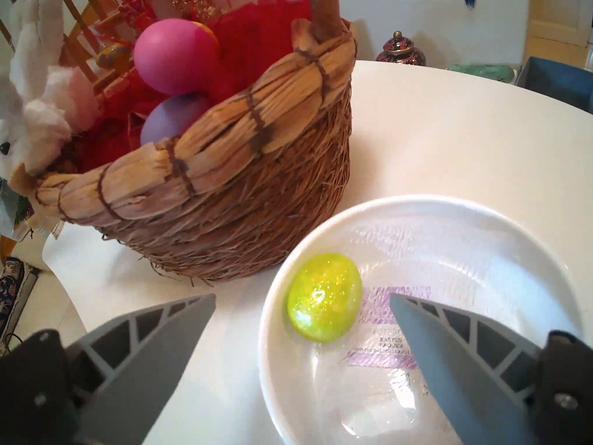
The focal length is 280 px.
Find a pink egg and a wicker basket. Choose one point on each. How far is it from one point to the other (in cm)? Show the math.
Pink egg: at (176, 52), depth ≈ 12.9 cm
Wicker basket: at (215, 202), depth ≈ 13.9 cm
Gap in the image plane ≈ 7.6 cm
Depth gap = 13.9 − 12.9 = 1.0 cm
Straight-line distance = √(gap in the image plane² + depth gap²) = √(7.6² + 1.0²) = 7.7 cm
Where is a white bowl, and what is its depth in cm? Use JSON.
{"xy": [365, 429], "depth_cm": 12.3}
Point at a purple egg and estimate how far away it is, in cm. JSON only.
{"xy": [174, 114], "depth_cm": 15.7}
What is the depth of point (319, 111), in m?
0.148
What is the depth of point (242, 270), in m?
0.197
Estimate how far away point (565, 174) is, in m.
0.184
